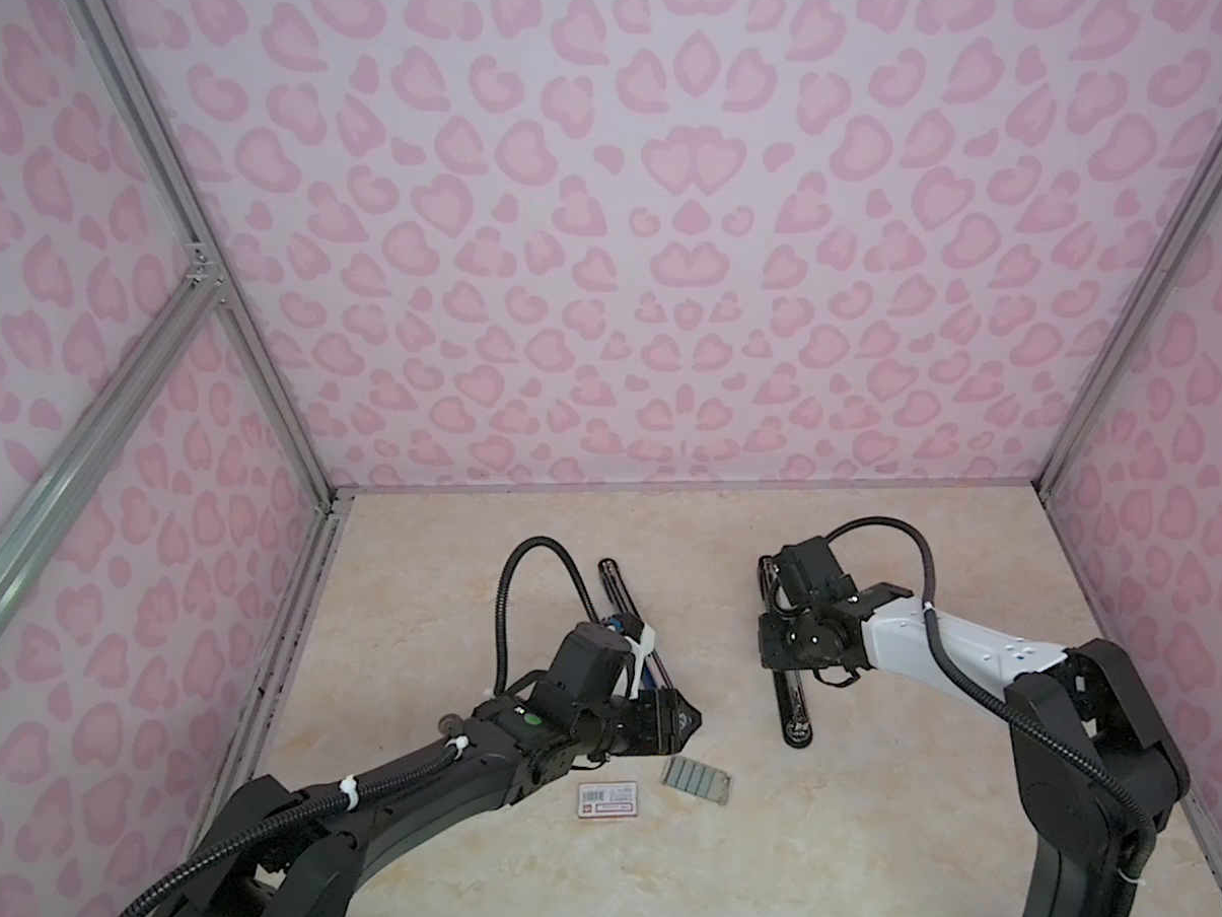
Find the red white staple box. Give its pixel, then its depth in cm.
(595, 799), 88.8 cm
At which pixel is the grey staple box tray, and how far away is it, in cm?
(697, 778), 91.8 cm
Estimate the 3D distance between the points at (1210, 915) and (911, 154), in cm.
91.4
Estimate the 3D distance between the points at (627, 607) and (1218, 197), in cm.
86.2
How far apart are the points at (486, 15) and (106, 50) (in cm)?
37.5
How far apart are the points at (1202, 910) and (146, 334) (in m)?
1.321
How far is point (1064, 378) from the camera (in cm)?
112.1
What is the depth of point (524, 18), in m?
0.781
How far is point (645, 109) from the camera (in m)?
0.844
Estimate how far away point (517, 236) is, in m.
0.945
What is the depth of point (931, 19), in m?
0.785
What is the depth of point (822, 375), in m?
1.106
